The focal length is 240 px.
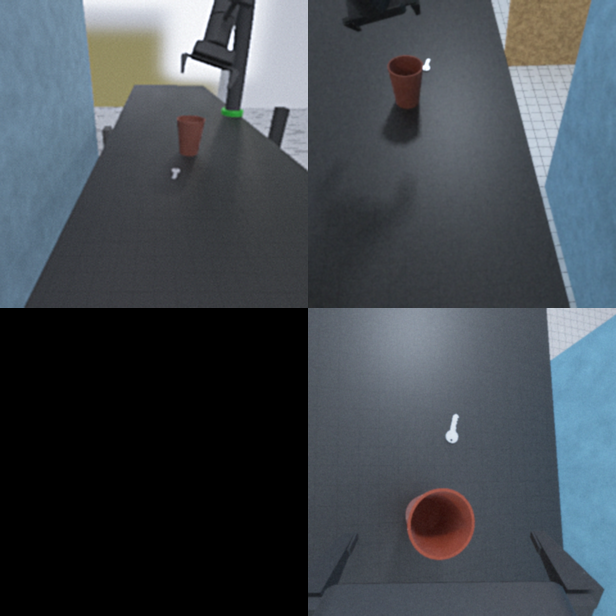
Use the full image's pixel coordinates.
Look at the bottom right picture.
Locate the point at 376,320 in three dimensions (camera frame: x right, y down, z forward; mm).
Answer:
(-122, -203, 338)

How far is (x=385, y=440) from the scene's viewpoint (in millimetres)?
326

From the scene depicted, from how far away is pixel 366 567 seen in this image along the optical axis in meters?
0.302

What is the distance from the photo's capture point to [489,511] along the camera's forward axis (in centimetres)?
37.2

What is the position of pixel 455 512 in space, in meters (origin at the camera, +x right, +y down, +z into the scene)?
(-0.009, 0.062, 0.296)

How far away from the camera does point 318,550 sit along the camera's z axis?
28.5 centimetres

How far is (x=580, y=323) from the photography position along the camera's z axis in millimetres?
1808

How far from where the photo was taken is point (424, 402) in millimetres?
352

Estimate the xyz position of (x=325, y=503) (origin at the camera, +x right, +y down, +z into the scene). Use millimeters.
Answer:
(-171, 53, 292)

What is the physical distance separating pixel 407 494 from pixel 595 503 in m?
0.620

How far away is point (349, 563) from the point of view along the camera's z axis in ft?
0.970

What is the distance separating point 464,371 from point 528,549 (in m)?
0.301

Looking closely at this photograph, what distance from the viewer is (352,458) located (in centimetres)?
30.9

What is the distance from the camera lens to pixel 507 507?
38.4cm

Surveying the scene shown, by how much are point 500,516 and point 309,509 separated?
0.869 ft

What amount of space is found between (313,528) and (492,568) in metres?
0.254
